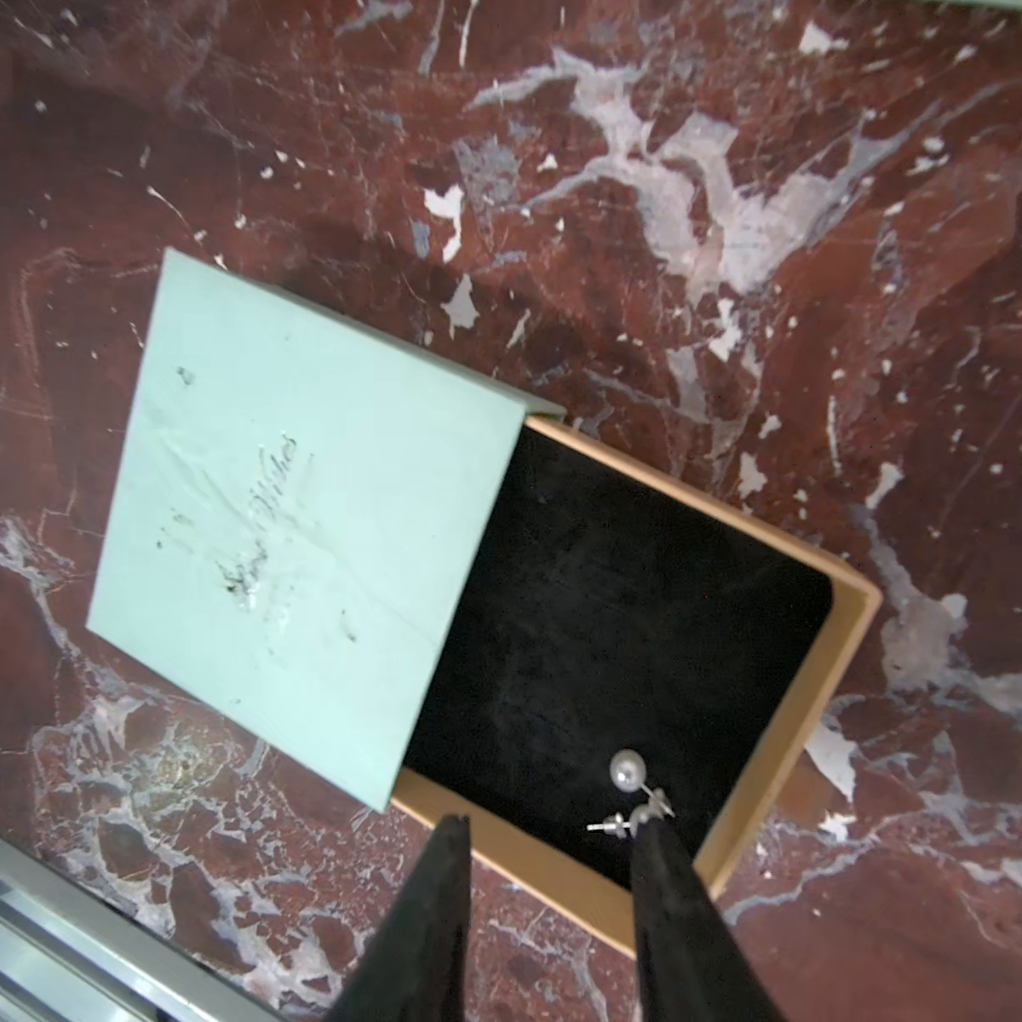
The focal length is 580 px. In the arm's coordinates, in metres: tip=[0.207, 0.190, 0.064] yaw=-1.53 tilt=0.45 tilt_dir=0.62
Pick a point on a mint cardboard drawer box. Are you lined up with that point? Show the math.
Mint cardboard drawer box: pixel (448, 598)
Spot straight below the gripper: (595, 732)
Gap right in the image ≈ -0.028 m
Gap up in the image ≈ 0.032 m
Image right, in the arm's axes = (cos(yaw), sin(yaw)) = (cos(-1.53), sin(-1.53)) = (0.041, -0.999)
Image up, in the arm's axes = (-sin(yaw), cos(yaw)) = (0.999, 0.041)
Move = gap right × image right + gap up × image up = -0.028 × (0.041, -0.999) + 0.032 × (0.999, 0.041) = (0.031, 0.029) m
Goal = tip + move = (0.207, 0.190) + (0.031, 0.029) = (0.238, 0.219) m
Length of the move = √(0.031² + 0.029²) = 0.042 m
Lined up (within 0.02 m)? 0.042 ≥ 0.02, so no
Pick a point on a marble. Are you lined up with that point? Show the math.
Marble: pixel (953, 274)
Spot straight below the gripper: (595, 732)
Gap right in the image ≈ 0.073 m
Gap up in the image ≈ 0.096 m
Image right, in the arm's axes = (cos(yaw), sin(yaw)) = (cos(-1.53), sin(-1.53)) = (0.041, -0.999)
Image up, in the arm's axes = (-sin(yaw), cos(yaw)) = (0.999, 0.041)
Move = gap right × image right + gap up × image up = 0.073 × (0.041, -0.999) + 0.096 × (0.999, 0.041) = (0.099, -0.069) m
Goal = tip + move = (0.207, 0.190) + (0.099, -0.069) = (0.306, 0.121) m
Length of the move = √(0.099² + (-0.069)²) = 0.121 m
Lined up (within 0.02 m)? 0.121 ≥ 0.02, so no
